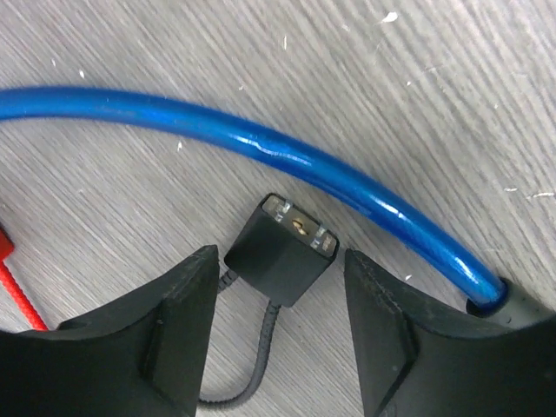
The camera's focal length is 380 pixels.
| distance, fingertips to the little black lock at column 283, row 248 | 1.0 centimeters |
